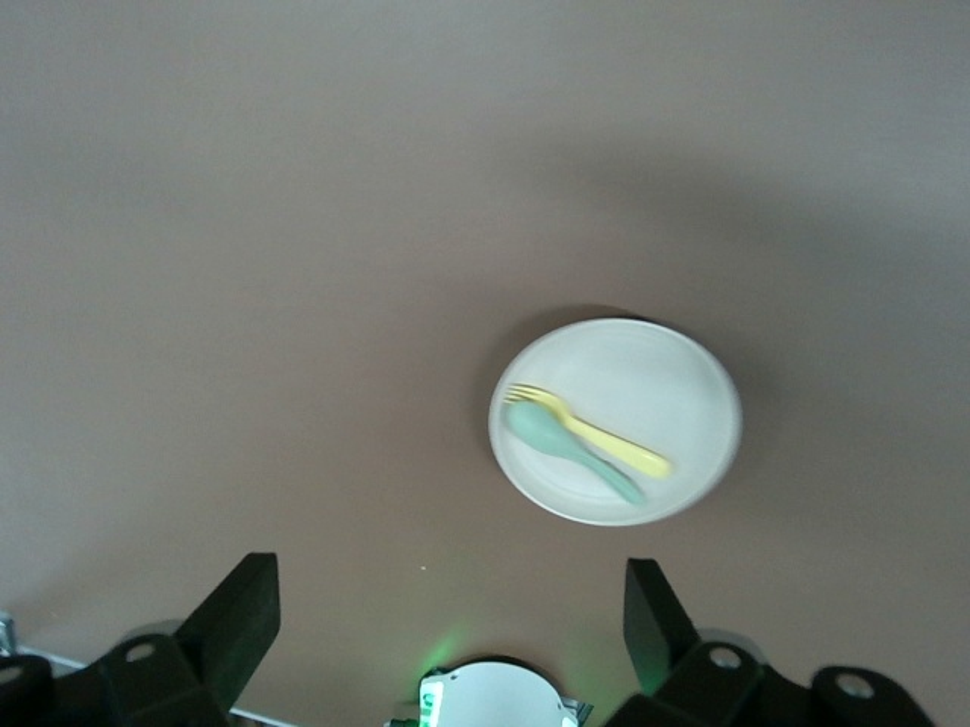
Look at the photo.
Q: Does hugging the right side of the frame give less or more clearance from the plate seen at <631, 377> than hugging the left side?
A: Less
Q: If this picture were projected onto a screen, which side would the plate seen at <631, 377> be on for the audience in front: right or left?
A: Right
